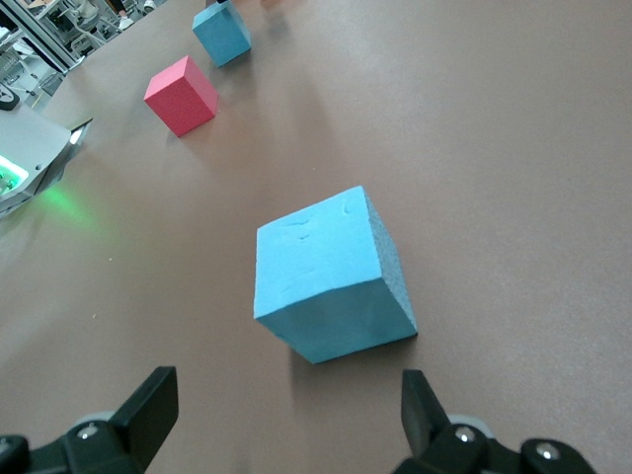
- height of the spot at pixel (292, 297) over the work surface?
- 6.0 cm
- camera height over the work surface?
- 19.0 cm
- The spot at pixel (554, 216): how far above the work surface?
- 0.0 cm
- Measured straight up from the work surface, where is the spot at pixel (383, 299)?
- 4.1 cm
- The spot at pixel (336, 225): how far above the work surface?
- 6.0 cm
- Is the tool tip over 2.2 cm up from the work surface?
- Yes
